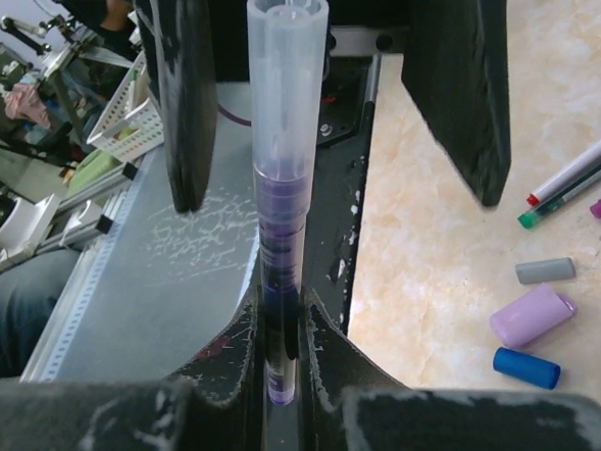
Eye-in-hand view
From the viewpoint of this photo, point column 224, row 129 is 683 mm away.
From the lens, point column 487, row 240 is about 311 mm away.
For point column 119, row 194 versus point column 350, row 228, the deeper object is point column 119, row 194.
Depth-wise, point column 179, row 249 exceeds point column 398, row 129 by 138 mm.
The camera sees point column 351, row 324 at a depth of 347 mm.
